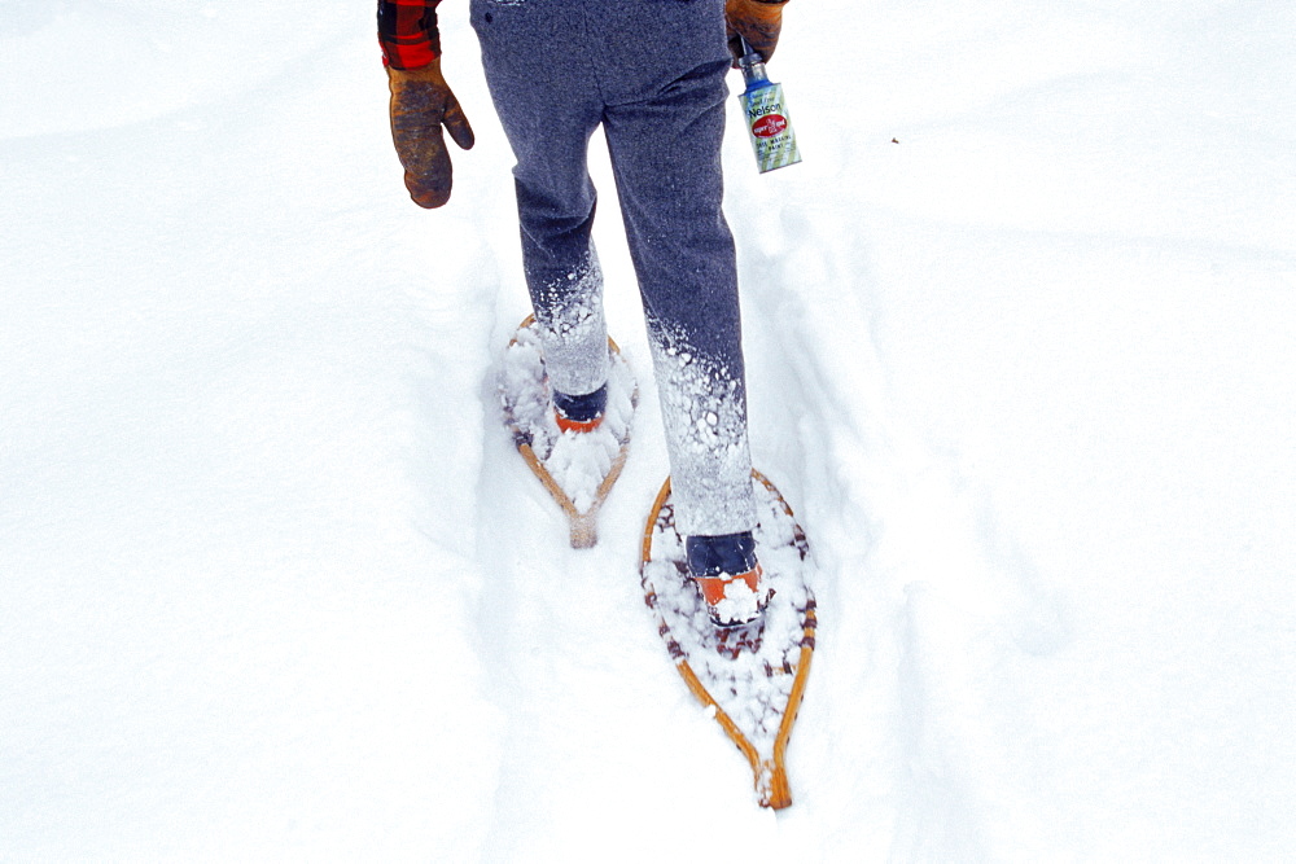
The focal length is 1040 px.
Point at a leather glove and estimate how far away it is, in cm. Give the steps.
Position in the image: (425, 131)
Edges: (419, 69), (434, 206)
Apparent size = sqrt((434 - 419)^2 + (206 - 69)^2) = 138 px
Real size ≈ 23.9 cm
Distance = focal length * real size / apparent size = 1040 * 23.9 / 138 = 180.1 cm
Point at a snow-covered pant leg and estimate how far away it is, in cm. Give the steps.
Position in the image: (690, 292)
Edges: (662, 90), (717, 533)
Apparent size = sqrt((717 - 662)^2 + (533 - 90)^2) = 446 px
Real size ≈ 74.2 cm
Distance = focal length * real size / apparent size = 1040 * 74.2 / 446 = 173.0 cm
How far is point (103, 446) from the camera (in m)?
1.941
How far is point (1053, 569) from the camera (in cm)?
169.4
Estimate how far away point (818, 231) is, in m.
2.464
